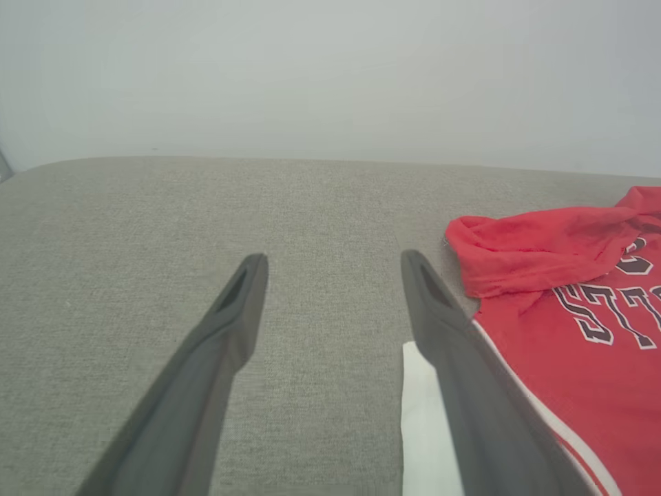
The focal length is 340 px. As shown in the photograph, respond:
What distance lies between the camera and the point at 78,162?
17.84 inches

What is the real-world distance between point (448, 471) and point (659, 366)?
0.179 meters

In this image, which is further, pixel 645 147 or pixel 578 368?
pixel 645 147

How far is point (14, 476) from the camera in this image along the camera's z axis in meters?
0.179

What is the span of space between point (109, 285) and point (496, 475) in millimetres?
295

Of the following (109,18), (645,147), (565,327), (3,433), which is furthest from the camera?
(645,147)

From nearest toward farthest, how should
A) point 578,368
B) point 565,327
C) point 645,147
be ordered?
point 578,368 < point 565,327 < point 645,147

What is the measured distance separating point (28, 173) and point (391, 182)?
1.495 ft

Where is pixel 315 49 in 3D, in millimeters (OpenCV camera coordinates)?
(-24, -308, 518)

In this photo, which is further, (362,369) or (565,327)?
(565,327)

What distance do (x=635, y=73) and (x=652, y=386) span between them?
621 mm

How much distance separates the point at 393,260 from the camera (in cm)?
29.7

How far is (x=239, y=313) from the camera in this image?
0.082 metres

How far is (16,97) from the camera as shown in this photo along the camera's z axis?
1.804 feet

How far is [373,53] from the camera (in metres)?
0.522

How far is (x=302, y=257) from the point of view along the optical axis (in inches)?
11.67

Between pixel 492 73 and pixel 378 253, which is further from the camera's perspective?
pixel 492 73

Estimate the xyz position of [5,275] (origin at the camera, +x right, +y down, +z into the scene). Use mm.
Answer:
(-262, 22, 278)

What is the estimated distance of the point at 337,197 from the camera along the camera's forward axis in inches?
14.87

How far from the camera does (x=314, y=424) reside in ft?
0.658

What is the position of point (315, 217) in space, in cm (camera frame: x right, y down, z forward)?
(-1.6, -3.1, 34.3)

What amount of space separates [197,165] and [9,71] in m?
0.381

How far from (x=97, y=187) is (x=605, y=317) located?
0.513 meters
